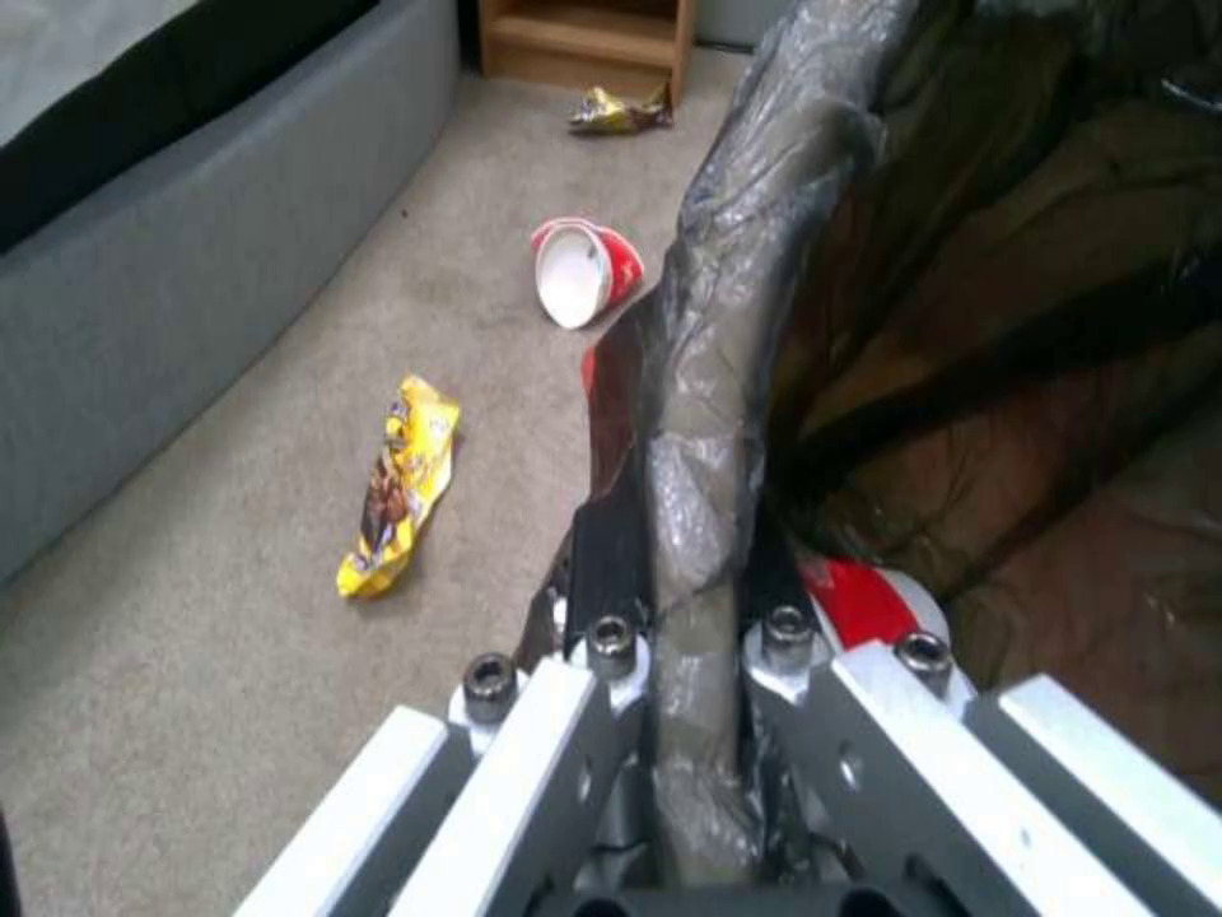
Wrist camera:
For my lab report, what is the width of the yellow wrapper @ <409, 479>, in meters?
0.059
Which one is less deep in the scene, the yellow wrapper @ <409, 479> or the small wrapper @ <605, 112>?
yellow wrapper
